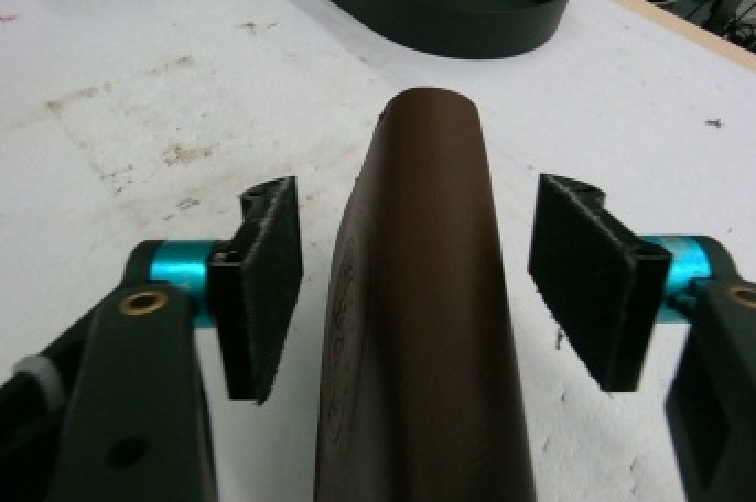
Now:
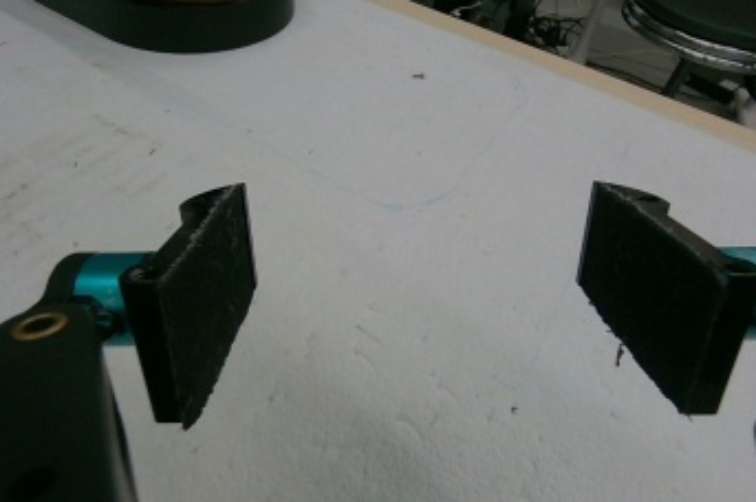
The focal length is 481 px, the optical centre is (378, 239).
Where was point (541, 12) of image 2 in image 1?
[744, 16]
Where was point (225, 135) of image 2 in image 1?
[505, 167]
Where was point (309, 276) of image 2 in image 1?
hidden
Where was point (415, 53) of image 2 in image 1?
[703, 90]
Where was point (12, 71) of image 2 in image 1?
[284, 57]
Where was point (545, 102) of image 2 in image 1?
out of view
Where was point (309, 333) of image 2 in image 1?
[635, 455]
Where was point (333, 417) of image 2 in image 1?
out of view
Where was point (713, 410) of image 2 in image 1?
on the gripper
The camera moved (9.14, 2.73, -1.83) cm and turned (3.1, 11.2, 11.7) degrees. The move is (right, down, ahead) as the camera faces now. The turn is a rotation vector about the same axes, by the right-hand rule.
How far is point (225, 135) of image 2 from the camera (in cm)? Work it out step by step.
Same point in image 1: (505, 167)
Lens distortion: small
Corrected for the turn = (505, 167) rotated by (-3.1, -11.2, -11.7) degrees = (394, 181)
Parallax in x = 394 − 225 = 169 px
Pixels from centre = 394 − 378 = 16 px
Depth = (focal length × move right − pixels from centre × move ahead) / parallax = (481 × 9.14 − 16 × (-1.83)) / 169 = (4396.34 − (-29.28)) / 169 = 4425.62 / 169 = 26.2 cm
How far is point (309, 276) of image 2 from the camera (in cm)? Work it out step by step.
Same point in image 1: hidden, so can't triangulate
Depth by eye ≈ 20.1 cm
